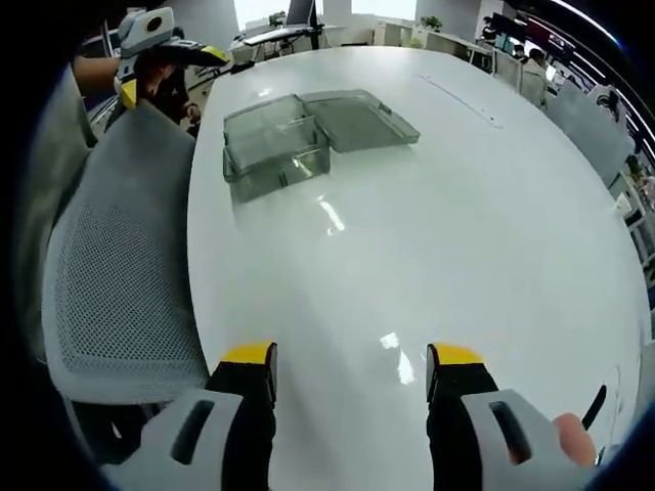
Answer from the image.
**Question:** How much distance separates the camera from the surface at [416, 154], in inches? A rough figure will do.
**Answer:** Approx. 10 inches

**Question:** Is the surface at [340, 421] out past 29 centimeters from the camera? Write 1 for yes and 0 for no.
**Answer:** 0

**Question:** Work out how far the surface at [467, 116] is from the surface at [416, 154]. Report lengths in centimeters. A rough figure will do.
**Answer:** Approx. 23 centimeters

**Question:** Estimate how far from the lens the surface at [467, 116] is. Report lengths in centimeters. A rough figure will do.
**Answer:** Approx. 33 centimeters

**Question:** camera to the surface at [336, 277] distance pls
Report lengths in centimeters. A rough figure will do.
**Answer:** Approx. 19 centimeters

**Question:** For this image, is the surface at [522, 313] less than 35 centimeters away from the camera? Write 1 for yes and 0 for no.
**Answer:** 1

